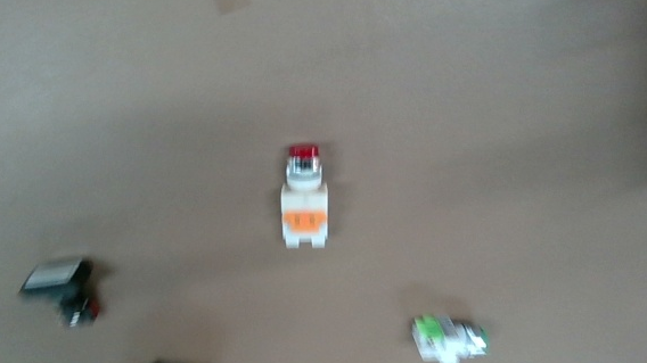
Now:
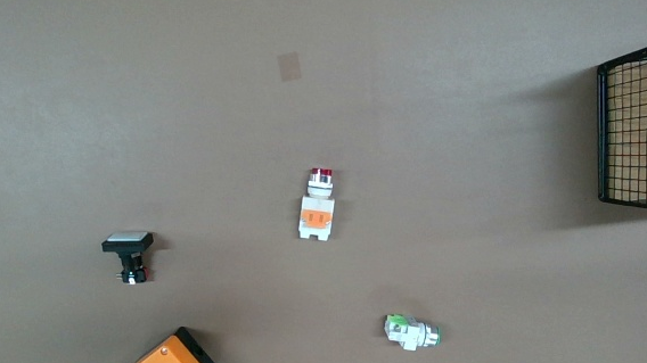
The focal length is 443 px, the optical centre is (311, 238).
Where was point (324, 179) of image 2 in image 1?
[307, 165]
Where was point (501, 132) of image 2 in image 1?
[572, 51]
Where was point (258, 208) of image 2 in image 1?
[222, 209]
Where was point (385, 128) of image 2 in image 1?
[391, 68]
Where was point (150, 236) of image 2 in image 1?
[85, 266]
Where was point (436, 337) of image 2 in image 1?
[482, 342]
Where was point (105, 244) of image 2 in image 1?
[25, 290]
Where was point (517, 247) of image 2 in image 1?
[589, 214]
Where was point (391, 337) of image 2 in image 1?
[422, 351]
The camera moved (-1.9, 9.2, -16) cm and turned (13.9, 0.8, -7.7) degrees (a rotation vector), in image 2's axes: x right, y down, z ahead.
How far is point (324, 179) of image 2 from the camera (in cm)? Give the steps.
In image 1: (307, 165)
Lens distortion: small
Corrected for the turn = (307, 165) rotated by (-13.9, -0.8, 7.7) degrees = (303, 273)
Shift in y = 273 - 179 = 94 px
Pixels from centre = 273 - 238 = 35 px
Depth = (focal length * move down - pixels from centre * move ahead) / shift = (443 * 9.2 - 35 * (-16)) / 94 = (4075.6 - (-560)) / 94 = 4635.6 / 94 = 49.3 cm
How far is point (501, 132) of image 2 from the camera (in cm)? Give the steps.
In image 1: (572, 51)
Lens distortion: small
Corrected for the turn = (572, 51) rotated by (-13.9, -0.8, 7.7) degrees = (563, 201)
Shift in y = 201 - 132 = 69 px
Pixels from centre = 201 - 238 = -37 px
Depth = (focal length * move down - pixels from centre * move ahead) / shift = (443 * 9.2 - (-37) * (-16)) / 69 = (4075.6 - 592) / 69 = 3483.6 / 69 = 50.5 cm
